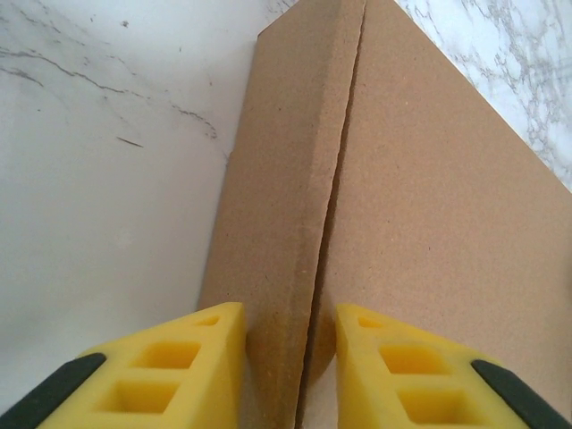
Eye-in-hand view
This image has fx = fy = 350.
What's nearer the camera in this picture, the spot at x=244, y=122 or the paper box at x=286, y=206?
paper box at x=286, y=206
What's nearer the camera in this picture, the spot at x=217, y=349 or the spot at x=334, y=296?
spot at x=217, y=349
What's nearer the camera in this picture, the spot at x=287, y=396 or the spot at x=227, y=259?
spot at x=287, y=396
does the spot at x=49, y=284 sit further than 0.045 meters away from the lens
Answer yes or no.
Yes
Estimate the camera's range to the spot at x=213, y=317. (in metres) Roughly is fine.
0.08
